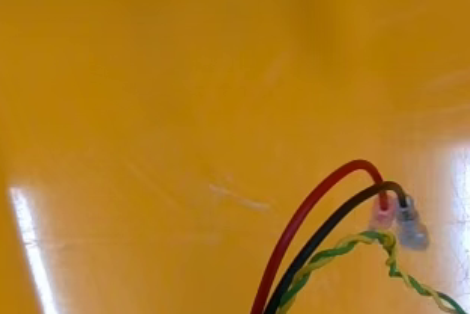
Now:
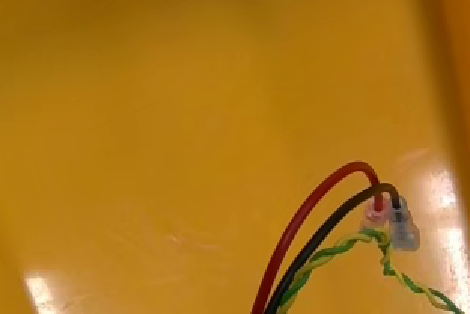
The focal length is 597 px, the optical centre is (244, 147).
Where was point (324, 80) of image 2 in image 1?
[450, 14]
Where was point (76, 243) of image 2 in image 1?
[86, 175]
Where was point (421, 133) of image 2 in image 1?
out of view
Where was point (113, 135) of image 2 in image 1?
[157, 43]
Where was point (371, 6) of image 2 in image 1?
out of view
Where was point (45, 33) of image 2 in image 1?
out of view
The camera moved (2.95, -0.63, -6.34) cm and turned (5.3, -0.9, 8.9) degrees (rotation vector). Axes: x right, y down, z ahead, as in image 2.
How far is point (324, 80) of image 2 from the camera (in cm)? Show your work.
Same point in image 1: (450, 14)
Lens distortion: small
Without the rotation = (450, 14) rotated by (-5.3, 0.9, -8.9) degrees = (438, 40)
Shift in x = 438 - 324 = 114 px
Pixels from centre = 438 - 244 = 194 px
Depth = (focal length * move right - pixels from centre * move ahead) / shift = (597 * 2.95 - 194 * (-6.34)) / 114 = (1761.15 - (-1229.96)) / 114 = 2991.11 / 114 = 26.2 cm
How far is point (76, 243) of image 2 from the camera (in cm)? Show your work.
Same point in image 1: (86, 175)
Lens distortion: small
Without the rotation = (86, 175) rotated by (-5.3, 0.9, -8.9) degrees = (105, 254)
Shift in x = 105 - 76 = 29 px
Pixels from centre = 105 - 244 = -139 px
Depth = (focal length * move right - pixels from centre * move ahead) / shift = (597 * 2.95 - (-139) * (-6.34)) / 29 = (1761.15 - 881.26) / 29 = 879.89 / 29 = 30.3 cm
